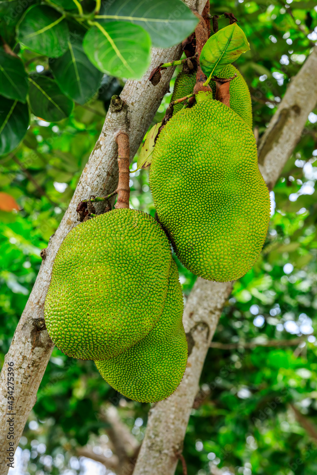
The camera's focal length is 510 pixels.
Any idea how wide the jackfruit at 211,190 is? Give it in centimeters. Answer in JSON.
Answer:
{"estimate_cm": 21.2}
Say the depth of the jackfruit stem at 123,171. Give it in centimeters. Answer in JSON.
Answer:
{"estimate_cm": 99.1}
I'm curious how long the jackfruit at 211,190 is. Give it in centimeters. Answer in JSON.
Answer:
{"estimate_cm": 35.8}
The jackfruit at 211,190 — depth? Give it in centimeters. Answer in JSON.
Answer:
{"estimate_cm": 98.1}
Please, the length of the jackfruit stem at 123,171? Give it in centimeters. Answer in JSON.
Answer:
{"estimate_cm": 14.5}
